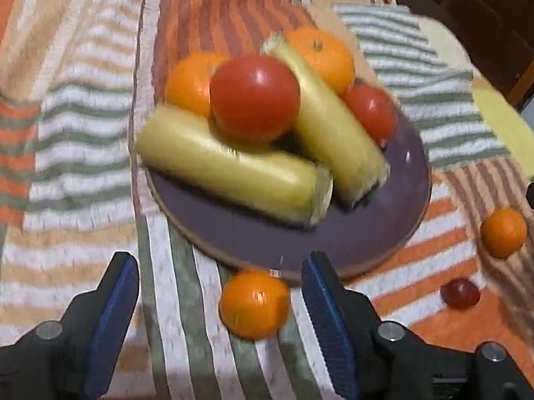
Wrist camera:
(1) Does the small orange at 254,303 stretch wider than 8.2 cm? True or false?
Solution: False.
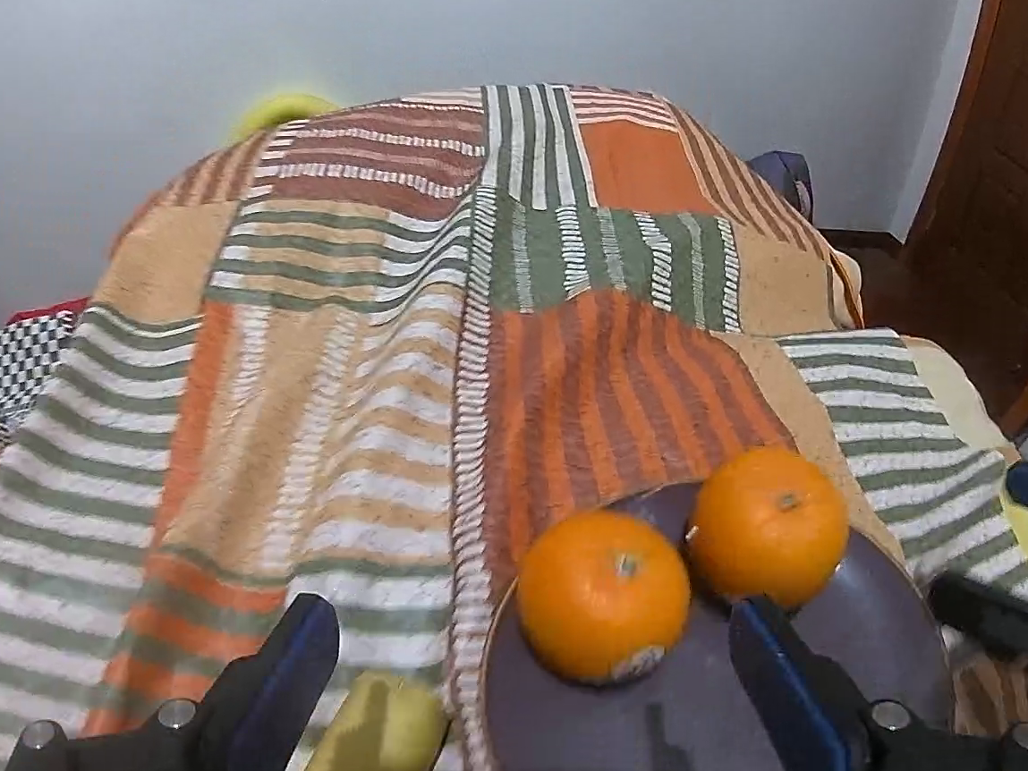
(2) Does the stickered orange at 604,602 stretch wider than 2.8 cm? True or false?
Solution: True.
